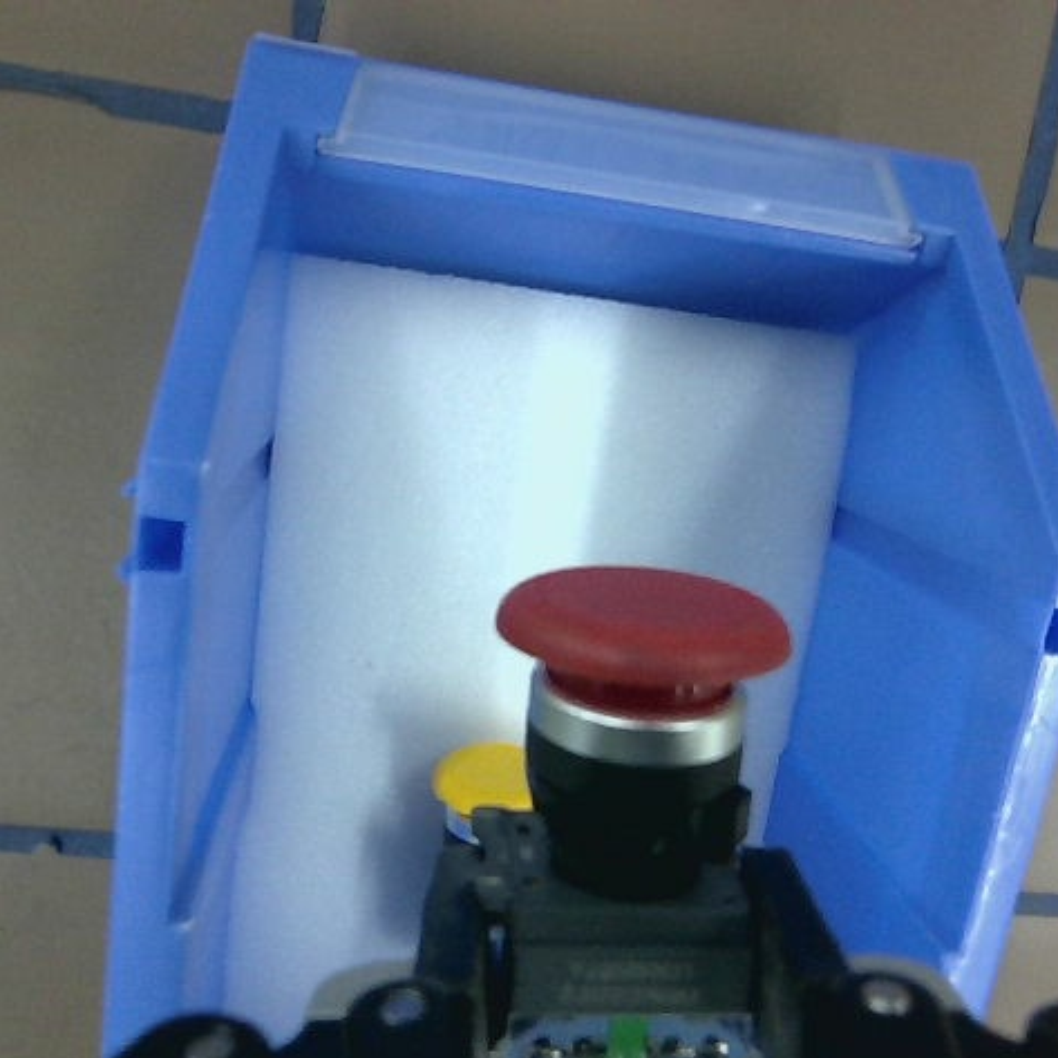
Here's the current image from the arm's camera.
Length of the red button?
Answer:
In the real world, the longest dimension of the red button is about 4.1 cm.
